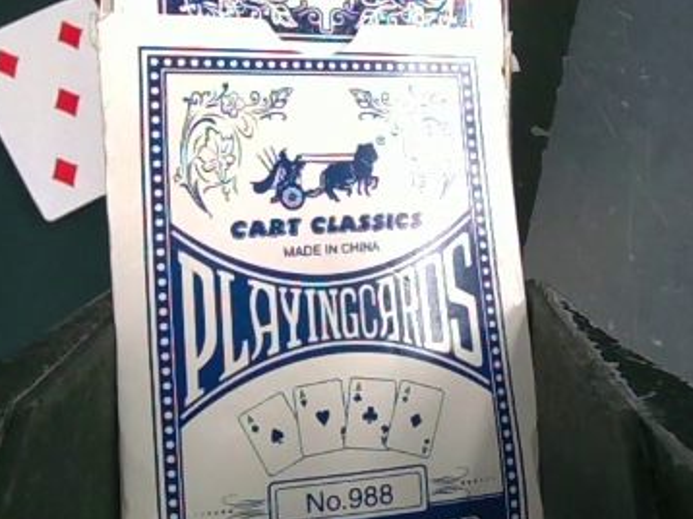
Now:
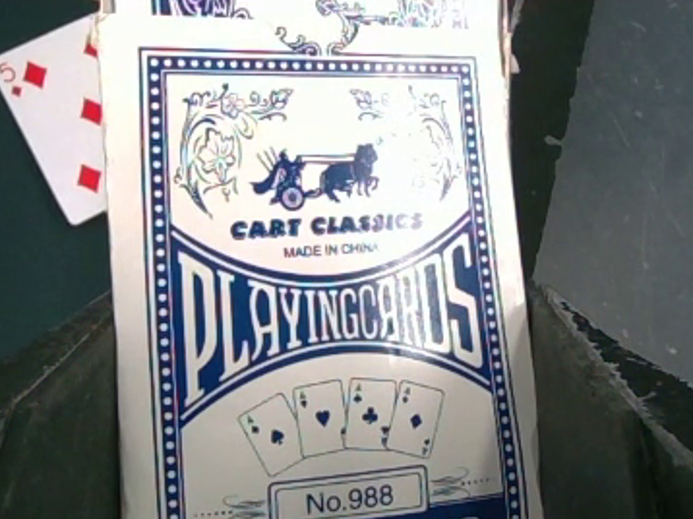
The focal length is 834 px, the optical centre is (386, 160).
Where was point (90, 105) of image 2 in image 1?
[65, 96]
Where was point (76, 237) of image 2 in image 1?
[51, 234]
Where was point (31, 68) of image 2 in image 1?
[2, 57]
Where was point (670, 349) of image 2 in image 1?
[656, 341]
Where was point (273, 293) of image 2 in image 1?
moved
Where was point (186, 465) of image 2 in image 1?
on the gripper
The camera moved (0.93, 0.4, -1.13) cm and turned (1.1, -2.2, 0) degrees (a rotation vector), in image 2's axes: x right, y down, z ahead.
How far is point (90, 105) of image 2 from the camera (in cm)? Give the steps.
Same point in image 1: (65, 96)
Lens distortion: small
Without the rotation = (65, 96) rotated by (-1.1, 2.2, 0) degrees = (102, 113)
Disparity in x = 102 − 90 = 12 px
Pixels from centre = 102 − 386 = -284 px
Depth = (focal length × move right − pixels from centre × move ahead) ÷ disparity = (834 × 0.93 − (-284) × (-1.13)) ÷ 12 = (775.62 − 320.92) ÷ 12 = 454.7 ÷ 12 = 37.9 cm
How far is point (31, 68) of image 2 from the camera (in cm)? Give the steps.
Same point in image 1: (2, 57)
Lens distortion: small
Without the rotation = (2, 57) rotated by (-1.1, 2.2, 0) degrees = (41, 75)
Disparity in x = 41 − 31 = 10 px
Pixels from centre = 41 − 386 = -345 px
Depth = (focal length × move right − pixels from centre × move ahead) ÷ disparity = (834 × 0.93 − (-345) × (-1.13)) ÷ 10 = (775.62 − 389.85) ÷ 10 = 385.77 ÷ 10 = 38.6 cm
